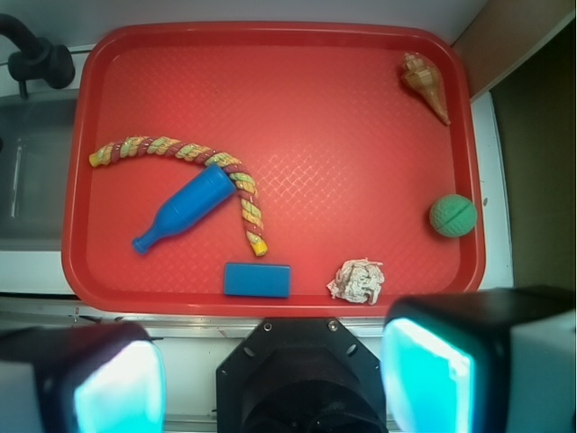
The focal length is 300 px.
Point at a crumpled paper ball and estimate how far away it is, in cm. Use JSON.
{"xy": [357, 280], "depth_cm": 25.7}
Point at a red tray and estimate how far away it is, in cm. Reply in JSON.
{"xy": [270, 32], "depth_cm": 30.7}
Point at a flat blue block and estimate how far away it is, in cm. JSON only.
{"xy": [258, 280], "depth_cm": 27.1}
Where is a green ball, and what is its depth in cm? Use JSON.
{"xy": [452, 215], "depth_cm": 27.0}
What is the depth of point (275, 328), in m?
0.264
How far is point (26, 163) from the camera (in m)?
0.297
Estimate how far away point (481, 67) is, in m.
0.286
